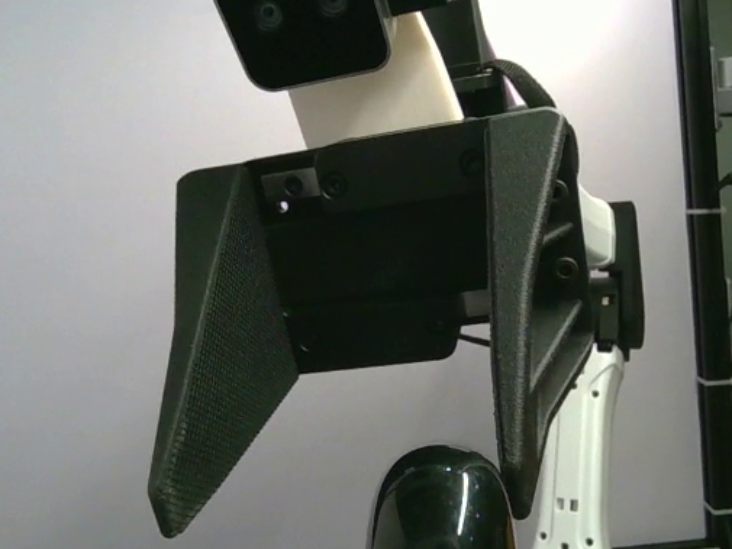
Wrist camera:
pixel (x=308, y=0) distance from lens (centimetres): 16.8
depth at pixel (x=564, y=475) (centimetres): 47.2
lens-to-pixel (x=709, y=126) distance (centimetres): 68.4
distance camera to pixel (x=283, y=5) (centimetres): 17.0
pixel (x=629, y=173) depth (centimetres): 72.2
